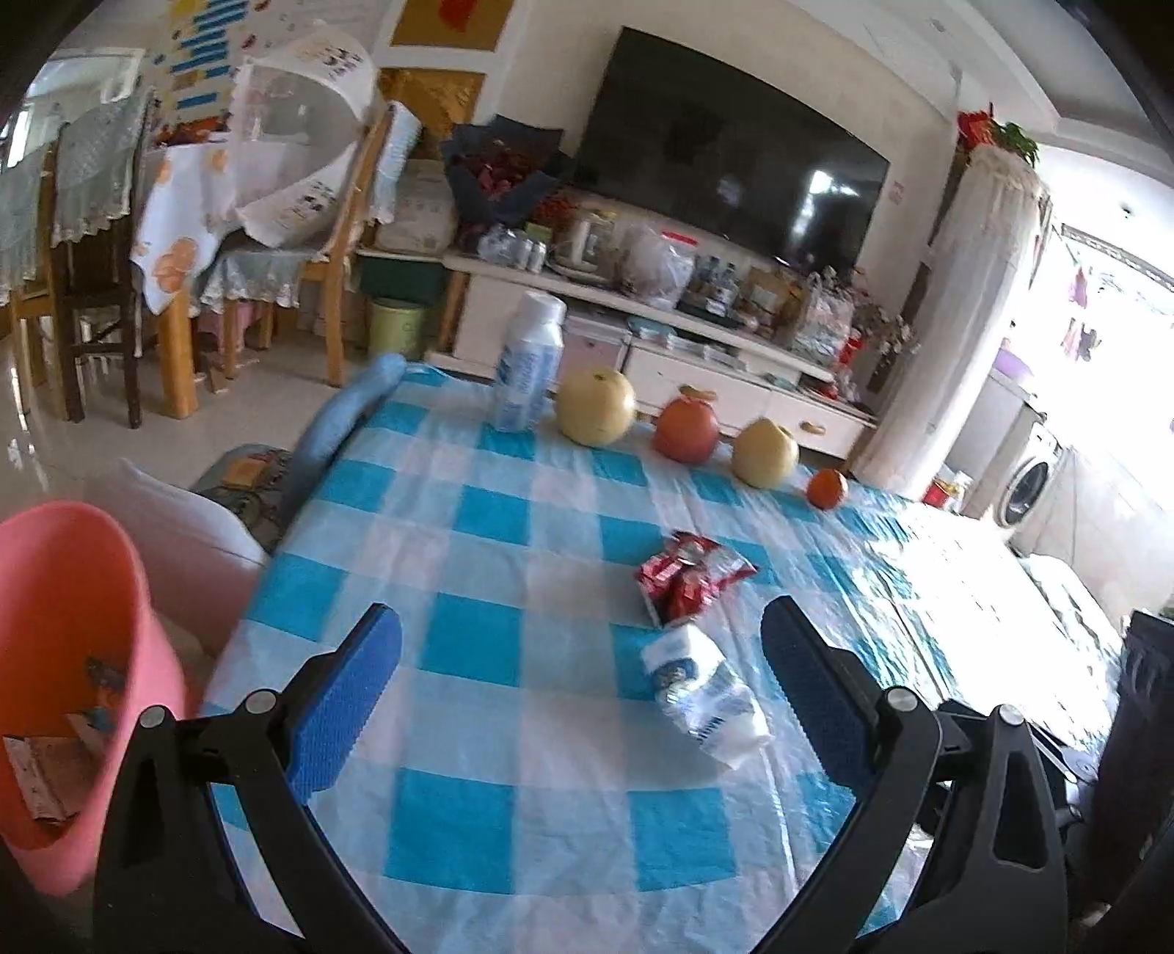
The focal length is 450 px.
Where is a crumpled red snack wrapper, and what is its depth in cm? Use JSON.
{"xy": [690, 577], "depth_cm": 30.0}
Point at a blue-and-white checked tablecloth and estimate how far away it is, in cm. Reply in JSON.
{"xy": [514, 734], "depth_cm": 19.9}
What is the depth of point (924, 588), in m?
0.426
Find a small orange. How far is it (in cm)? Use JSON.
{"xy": [828, 489], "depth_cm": 50.1}
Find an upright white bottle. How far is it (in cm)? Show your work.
Position in the image: (530, 364)
Edges: (500, 356), (557, 370)
Size in pixels = √((557 - 500)² + (370 - 356)²) = 59 px
Actual size ≈ 5.5 cm
Depth = focal length · actual size / size in pixels = 450 · 5.5 / 59 = 41.9 cm
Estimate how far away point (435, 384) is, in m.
0.490
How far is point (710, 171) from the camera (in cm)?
131.6
